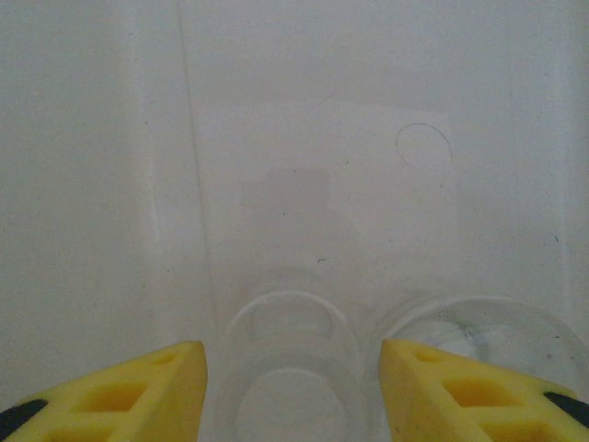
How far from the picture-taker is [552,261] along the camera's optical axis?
6.13 inches

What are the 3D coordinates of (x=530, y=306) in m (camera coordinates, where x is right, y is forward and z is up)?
(0.106, 0.157, -0.037)

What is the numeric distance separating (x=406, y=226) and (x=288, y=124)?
66 mm

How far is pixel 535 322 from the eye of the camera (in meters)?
0.157

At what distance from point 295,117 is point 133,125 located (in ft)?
0.224

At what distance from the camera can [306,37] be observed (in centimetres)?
14.9

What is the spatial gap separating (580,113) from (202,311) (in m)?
0.181

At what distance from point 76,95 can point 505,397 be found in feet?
0.583

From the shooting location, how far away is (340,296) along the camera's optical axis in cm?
15.7

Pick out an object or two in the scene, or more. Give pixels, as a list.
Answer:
- small beaker (287, 368)

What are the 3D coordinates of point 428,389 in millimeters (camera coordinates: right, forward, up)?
(25, 64, -30)

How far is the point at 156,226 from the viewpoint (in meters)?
0.155

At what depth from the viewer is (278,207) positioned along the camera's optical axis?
0.154 m

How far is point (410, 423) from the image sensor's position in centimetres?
7.2

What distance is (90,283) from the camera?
0.519 ft
